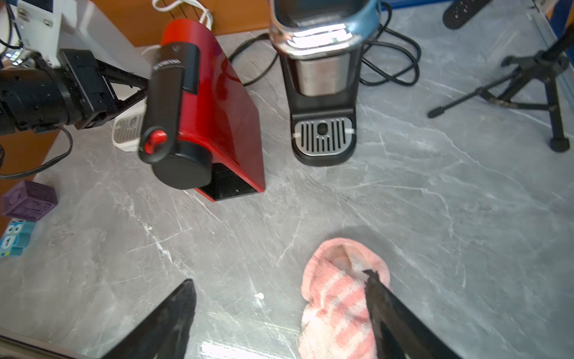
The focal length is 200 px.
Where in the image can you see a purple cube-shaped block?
[30,200]

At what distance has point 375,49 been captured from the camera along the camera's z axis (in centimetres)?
43.7

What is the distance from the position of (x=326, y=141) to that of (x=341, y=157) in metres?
0.039

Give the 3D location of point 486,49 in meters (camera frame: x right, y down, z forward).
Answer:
(0.392, -0.223, 0.382)

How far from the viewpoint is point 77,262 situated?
401 mm

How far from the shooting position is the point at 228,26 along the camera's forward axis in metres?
0.585

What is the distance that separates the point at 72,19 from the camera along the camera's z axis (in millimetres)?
331

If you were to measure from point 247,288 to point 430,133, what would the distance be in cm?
39.0

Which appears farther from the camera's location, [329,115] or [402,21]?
[402,21]

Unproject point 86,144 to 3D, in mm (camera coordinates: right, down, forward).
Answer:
(-507, -75, 525)

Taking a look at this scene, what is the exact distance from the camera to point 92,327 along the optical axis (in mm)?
349

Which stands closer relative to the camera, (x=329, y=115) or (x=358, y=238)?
(x=358, y=238)

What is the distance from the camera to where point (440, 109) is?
1.117 feet

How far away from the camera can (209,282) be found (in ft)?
1.093

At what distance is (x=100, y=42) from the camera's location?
1.206 ft

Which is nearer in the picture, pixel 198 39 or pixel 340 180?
pixel 198 39

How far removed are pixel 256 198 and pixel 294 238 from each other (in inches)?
3.75

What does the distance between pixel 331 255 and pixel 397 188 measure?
0.154 metres
